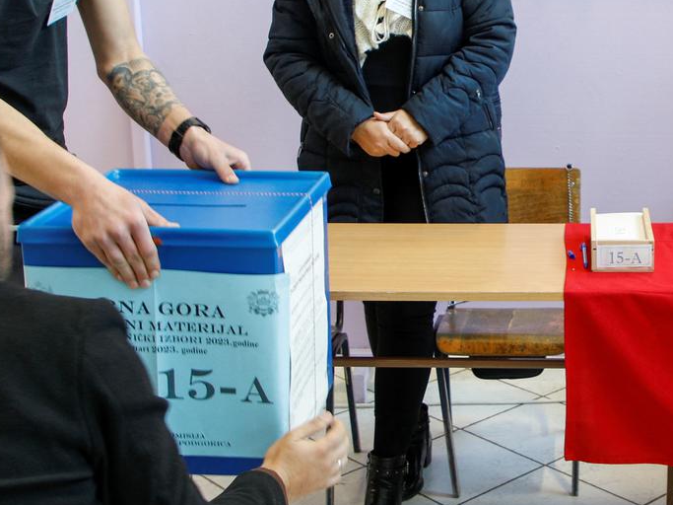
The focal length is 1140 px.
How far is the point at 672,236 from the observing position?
2.46 meters

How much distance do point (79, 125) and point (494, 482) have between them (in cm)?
178

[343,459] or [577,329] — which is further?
[577,329]

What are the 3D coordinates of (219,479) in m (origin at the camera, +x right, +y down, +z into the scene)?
(-0.30, 0.60, 3.15)

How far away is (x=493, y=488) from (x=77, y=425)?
2.02 metres

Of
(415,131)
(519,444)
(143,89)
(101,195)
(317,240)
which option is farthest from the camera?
(519,444)

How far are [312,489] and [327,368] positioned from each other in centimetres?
36

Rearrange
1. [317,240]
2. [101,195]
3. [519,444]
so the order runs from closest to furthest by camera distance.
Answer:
[101,195]
[317,240]
[519,444]

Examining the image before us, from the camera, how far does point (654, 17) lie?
11.1 ft

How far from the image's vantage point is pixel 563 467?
3.04 m

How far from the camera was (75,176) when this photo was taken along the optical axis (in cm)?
150

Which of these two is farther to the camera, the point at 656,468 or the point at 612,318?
the point at 656,468

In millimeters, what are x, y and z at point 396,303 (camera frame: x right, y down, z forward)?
(141, 116, 2665)

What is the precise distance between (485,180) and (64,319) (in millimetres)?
1808

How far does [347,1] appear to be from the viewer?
268 cm

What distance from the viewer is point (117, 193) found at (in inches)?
56.4

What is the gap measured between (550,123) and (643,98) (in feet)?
0.99

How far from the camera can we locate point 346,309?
150 inches

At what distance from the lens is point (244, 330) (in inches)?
57.3

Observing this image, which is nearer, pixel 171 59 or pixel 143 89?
pixel 143 89

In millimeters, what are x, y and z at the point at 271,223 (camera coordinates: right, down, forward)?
(-81, -38, 1462)

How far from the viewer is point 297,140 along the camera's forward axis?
361 cm

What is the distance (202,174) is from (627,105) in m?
2.06
